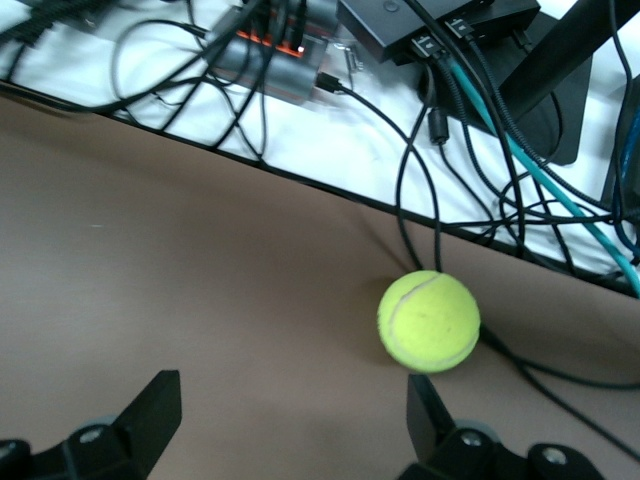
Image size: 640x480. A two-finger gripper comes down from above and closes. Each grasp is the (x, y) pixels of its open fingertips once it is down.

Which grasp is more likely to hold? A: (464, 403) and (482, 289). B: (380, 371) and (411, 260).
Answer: B

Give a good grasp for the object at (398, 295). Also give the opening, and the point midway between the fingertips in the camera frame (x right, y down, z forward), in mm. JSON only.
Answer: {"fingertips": [[402, 262], [438, 387]], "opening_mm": 87, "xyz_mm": [67, 56, 267]}

